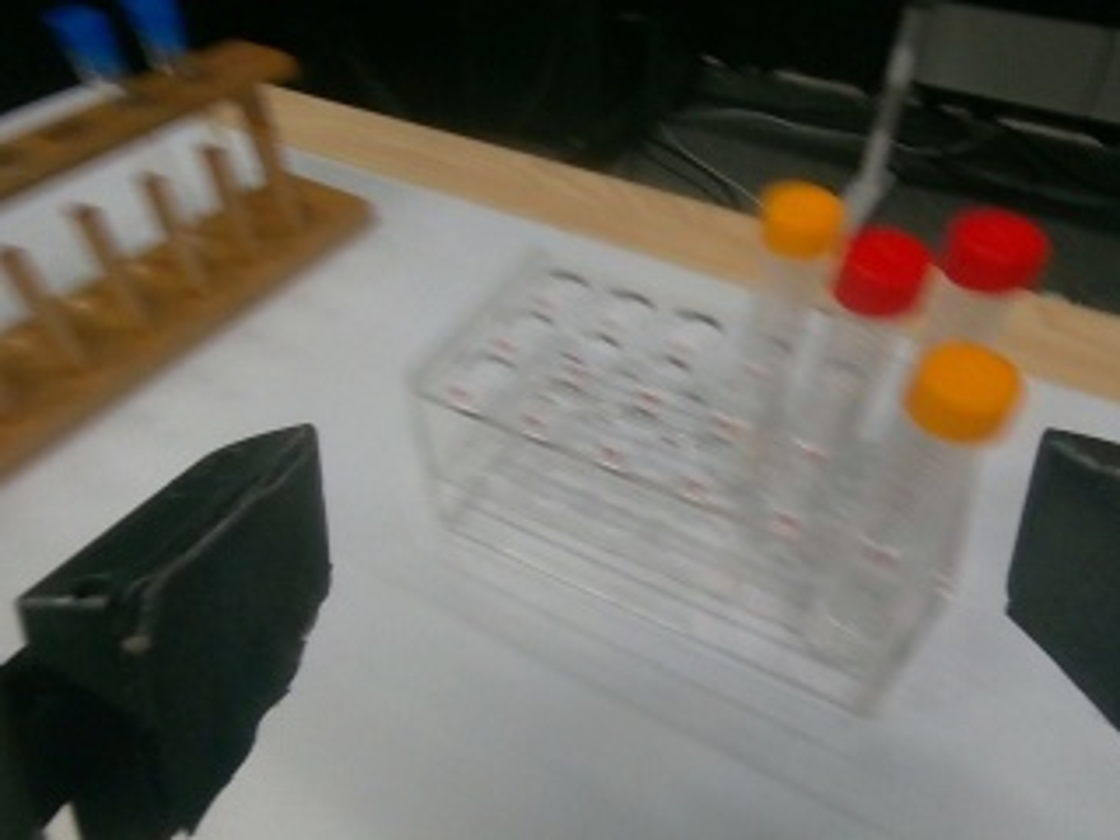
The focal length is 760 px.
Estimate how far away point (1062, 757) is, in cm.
21.5
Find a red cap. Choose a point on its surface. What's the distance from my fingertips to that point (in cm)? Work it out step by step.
Where the fingertips would meet: pixel (650, 463), depth ≈ 11.2 cm
Red cap: pixel (995, 253), depth ≈ 17.1 cm
Ahead = object depth − fingertip depth = 17.1 − 11.2 = 5.9 cm
Right of the fingertips ≈ 8.3 cm
Down from the fingertips ≈ -4.4 cm
Distance = √(ahead² + right² + down²) = √(5.9² + 8.3² + (-4.4)²) = 11.1 cm
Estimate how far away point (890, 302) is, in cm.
16.7
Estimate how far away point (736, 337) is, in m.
0.238
